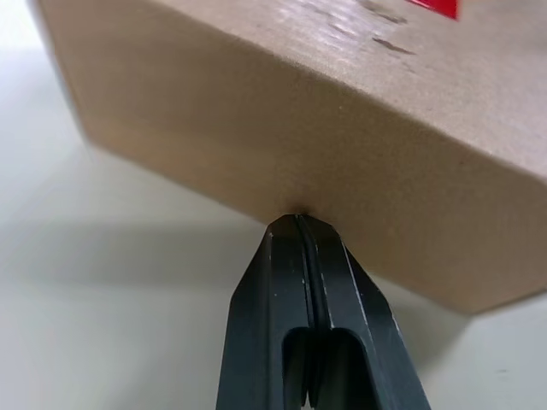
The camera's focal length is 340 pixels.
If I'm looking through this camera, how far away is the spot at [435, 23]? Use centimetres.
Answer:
I'd say 8.3 centimetres.
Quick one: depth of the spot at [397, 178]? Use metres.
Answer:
0.071 metres or so.
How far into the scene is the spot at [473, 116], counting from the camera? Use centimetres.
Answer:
6.5 centimetres from the camera.
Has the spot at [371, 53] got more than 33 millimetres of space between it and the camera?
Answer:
yes
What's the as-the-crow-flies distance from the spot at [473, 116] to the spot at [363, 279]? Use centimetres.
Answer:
It's about 3.8 centimetres.
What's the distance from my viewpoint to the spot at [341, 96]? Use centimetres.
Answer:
Close to 6.2 centimetres.
